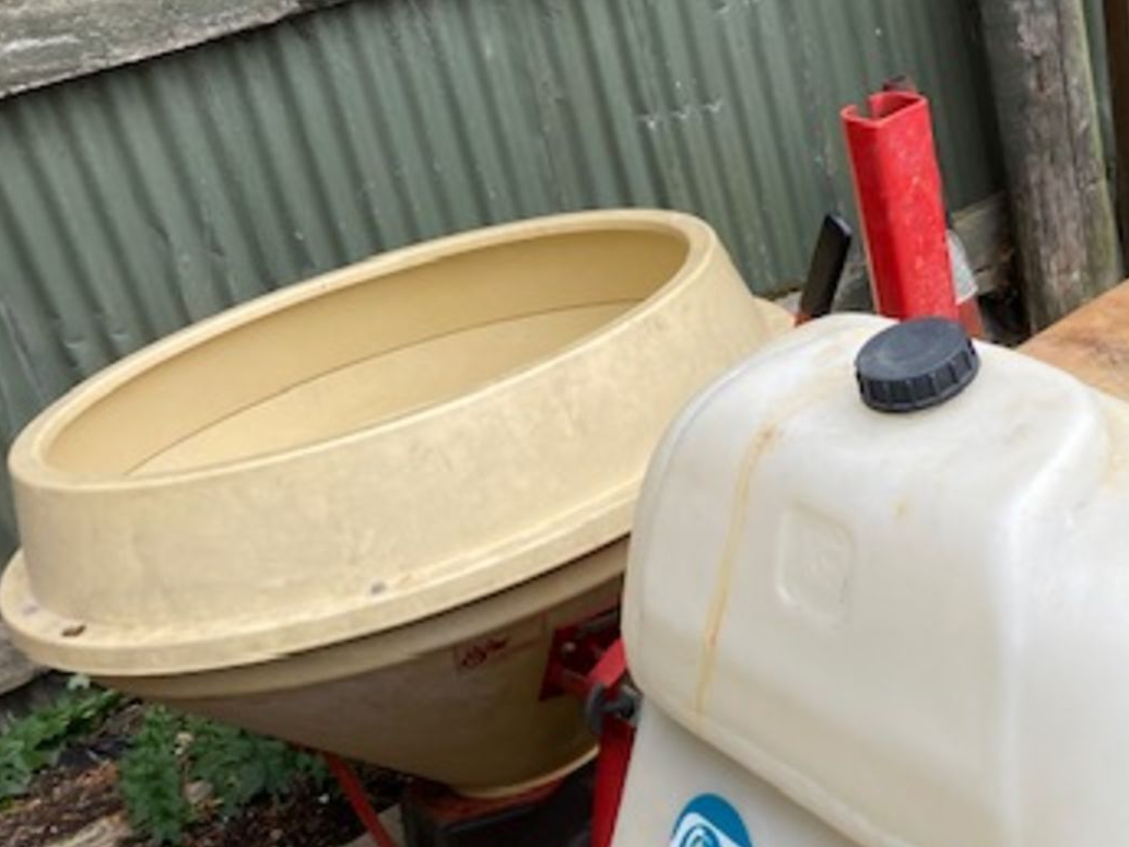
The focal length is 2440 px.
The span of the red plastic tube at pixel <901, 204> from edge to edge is 0.07 metres.
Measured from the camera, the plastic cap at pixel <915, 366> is 1.65 metres away.
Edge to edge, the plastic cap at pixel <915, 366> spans 0.08 metres.
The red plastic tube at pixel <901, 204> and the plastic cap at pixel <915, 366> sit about 0.39 metres from each other.
